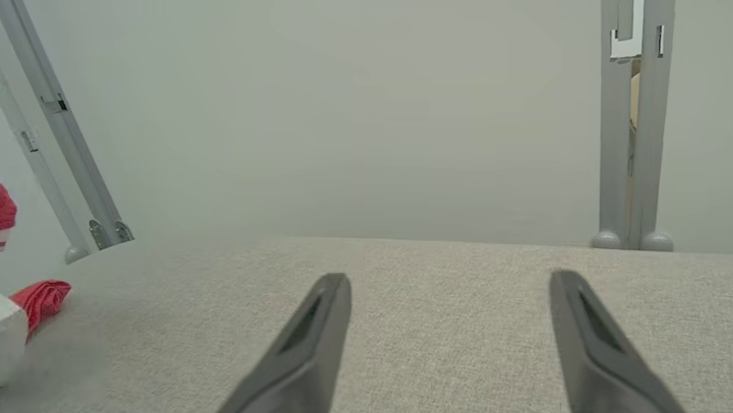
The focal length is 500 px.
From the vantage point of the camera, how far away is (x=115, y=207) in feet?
3.653

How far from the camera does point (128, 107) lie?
3.199 ft

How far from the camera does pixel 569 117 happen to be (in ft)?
2.037

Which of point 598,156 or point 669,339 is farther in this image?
point 598,156

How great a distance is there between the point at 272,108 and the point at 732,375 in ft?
2.377

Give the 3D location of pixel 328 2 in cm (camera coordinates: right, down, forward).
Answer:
(-4.7, -27.5, 71.5)

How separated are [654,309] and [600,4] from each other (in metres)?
0.405

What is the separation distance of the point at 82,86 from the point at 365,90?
1.905 feet

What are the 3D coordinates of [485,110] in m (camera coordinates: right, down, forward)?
(0.161, -0.128, 0.670)

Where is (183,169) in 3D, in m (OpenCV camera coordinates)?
(-0.330, -0.065, 0.977)

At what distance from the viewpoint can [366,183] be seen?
31.64 inches

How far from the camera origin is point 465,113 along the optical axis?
0.683 metres

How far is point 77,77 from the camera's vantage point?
1.000 metres

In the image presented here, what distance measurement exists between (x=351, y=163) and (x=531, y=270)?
1.535ft

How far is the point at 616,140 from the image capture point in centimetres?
60.6

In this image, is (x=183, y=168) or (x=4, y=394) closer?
(x=4, y=394)

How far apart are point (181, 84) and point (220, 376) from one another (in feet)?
2.231

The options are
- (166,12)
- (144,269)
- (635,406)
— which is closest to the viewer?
(635,406)

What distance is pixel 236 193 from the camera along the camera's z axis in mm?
944

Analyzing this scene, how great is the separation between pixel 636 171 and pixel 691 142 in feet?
0.232

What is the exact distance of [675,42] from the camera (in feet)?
1.756

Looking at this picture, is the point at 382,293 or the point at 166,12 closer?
the point at 382,293

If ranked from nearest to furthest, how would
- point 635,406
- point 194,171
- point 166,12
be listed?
point 635,406, point 166,12, point 194,171
